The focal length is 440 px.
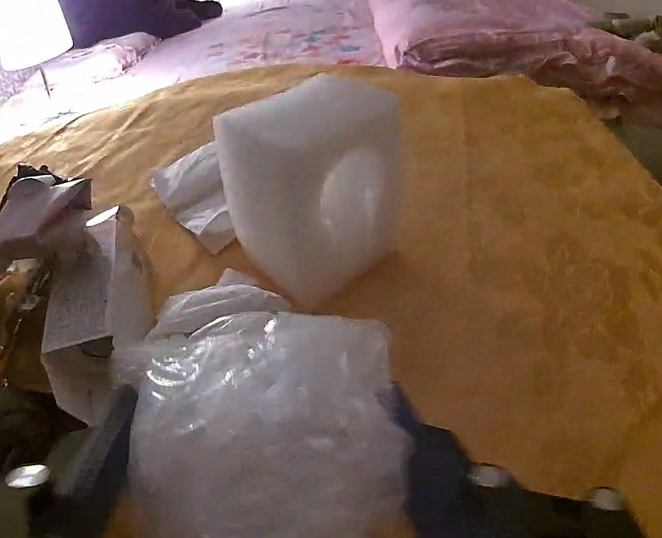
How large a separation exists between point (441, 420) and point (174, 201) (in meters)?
0.180

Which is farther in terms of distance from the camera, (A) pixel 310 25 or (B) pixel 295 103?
(A) pixel 310 25

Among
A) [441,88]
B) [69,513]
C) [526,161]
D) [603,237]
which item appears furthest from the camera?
[441,88]

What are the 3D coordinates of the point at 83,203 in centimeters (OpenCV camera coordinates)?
(-10.3, -2.9, 16.1)

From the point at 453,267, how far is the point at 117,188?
0.704 feet

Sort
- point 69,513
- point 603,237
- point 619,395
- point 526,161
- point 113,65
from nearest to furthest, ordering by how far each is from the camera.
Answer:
point 69,513, point 619,395, point 603,237, point 526,161, point 113,65

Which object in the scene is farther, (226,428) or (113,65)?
(113,65)

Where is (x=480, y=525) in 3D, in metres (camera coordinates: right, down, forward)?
(0.028, 0.043, 0.063)

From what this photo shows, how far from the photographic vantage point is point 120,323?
14.8 centimetres

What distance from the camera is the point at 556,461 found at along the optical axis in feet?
0.419

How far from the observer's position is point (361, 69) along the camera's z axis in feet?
1.349

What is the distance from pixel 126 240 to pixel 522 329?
18.0cm

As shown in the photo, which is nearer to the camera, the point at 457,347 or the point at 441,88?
the point at 457,347

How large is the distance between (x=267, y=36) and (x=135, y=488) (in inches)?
48.45

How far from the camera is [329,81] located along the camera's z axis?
0.166m

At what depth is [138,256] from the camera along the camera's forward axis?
0.193 metres

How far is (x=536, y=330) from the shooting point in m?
0.169

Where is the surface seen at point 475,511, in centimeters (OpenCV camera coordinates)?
(2.8, 4.2, 6.7)

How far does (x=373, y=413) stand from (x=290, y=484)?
0.98 inches

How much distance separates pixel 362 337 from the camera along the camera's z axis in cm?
11.3

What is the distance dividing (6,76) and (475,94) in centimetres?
134.3

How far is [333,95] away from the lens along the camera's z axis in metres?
0.157

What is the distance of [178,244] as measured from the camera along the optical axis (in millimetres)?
217
